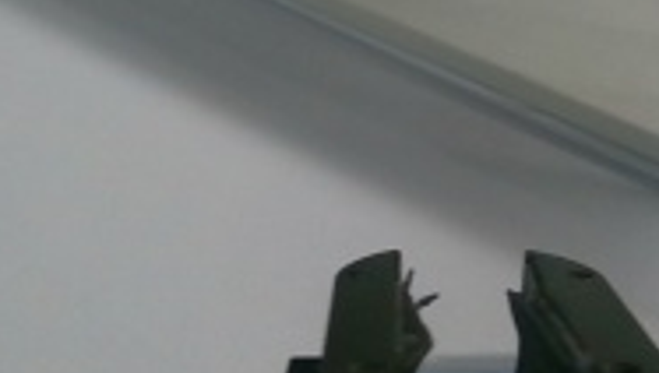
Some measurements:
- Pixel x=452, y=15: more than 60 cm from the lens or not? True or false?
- false
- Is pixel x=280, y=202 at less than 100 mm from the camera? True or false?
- false
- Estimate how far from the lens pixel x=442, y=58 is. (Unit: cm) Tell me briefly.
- Relative to the camera, pixel x=442, y=58 sits at a depth of 22.9 cm.
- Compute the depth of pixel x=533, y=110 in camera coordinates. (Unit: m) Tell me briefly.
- From the viewpoint of this photo, pixel x=533, y=110 is 0.217 m away.
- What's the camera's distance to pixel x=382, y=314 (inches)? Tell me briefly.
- Pixel x=382, y=314 sits 3.6 in from the camera.
